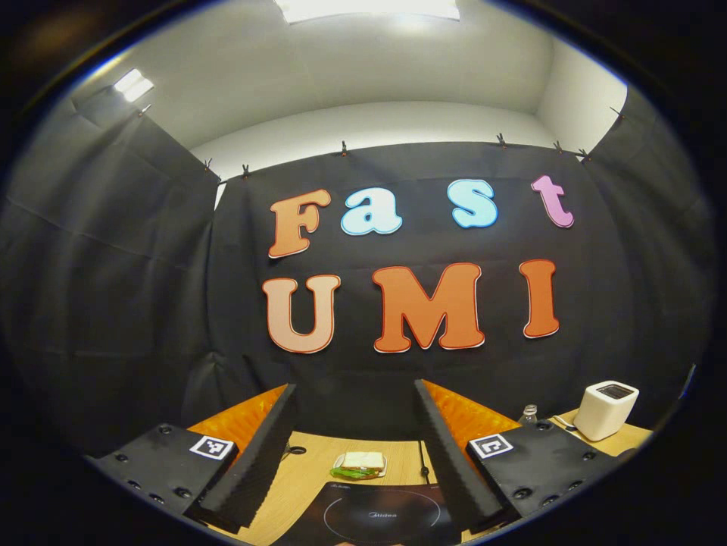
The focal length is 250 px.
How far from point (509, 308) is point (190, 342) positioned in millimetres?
1064

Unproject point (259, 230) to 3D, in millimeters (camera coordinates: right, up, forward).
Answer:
(-389, 181, 838)

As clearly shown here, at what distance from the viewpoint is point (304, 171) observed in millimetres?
880

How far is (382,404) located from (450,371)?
0.233 metres

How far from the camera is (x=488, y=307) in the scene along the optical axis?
2.069 ft

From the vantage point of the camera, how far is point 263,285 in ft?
2.545

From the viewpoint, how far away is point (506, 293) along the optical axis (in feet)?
2.062

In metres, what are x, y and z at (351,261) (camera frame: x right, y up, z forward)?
(-0.036, 0.041, 0.737)

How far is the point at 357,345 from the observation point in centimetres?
68.2

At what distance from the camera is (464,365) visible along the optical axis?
2.022ft

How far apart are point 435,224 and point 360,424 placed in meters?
0.754

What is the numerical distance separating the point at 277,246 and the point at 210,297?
0.371 metres

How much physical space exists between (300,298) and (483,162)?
0.866m

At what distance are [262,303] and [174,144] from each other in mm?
926

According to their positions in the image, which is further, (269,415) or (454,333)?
(454,333)

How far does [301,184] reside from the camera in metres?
0.859

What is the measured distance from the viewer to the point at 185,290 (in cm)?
71.3

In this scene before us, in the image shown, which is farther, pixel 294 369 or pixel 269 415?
pixel 294 369

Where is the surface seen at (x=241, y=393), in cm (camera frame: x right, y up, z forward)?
(-44.3, -51.0, 71.0)

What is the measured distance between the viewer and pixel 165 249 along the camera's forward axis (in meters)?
0.650
